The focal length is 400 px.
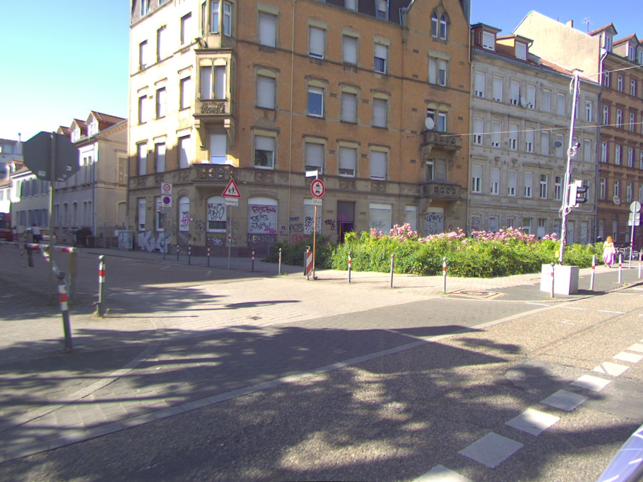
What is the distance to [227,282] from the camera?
12.0 meters

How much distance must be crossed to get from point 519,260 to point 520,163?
1765cm

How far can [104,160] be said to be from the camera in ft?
103

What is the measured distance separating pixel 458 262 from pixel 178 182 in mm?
16746

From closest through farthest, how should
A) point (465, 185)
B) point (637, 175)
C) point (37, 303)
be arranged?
1. point (37, 303)
2. point (465, 185)
3. point (637, 175)

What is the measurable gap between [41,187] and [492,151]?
42.4 meters

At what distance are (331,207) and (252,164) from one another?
542 cm

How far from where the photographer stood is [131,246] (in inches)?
1067

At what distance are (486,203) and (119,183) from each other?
95.0ft

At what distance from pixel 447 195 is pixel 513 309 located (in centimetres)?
1959

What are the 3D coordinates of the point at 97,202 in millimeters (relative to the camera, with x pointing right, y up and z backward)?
(-17389, 2908, -31149)

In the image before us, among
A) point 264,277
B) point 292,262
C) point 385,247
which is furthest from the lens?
point 292,262

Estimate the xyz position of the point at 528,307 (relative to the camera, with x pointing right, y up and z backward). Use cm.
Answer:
(446, -137, -856)

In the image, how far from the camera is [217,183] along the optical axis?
21.6 meters

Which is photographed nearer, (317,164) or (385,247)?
(385,247)

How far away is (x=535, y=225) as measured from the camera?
32.3m

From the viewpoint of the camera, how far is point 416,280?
12654mm

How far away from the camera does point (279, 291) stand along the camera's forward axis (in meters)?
10.2

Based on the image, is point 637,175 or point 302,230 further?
point 637,175

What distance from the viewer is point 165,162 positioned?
24.8 m

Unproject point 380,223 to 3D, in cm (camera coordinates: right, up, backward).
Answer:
(393, 116, -2645)

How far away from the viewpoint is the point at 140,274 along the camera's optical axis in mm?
13287

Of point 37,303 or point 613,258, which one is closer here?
point 37,303
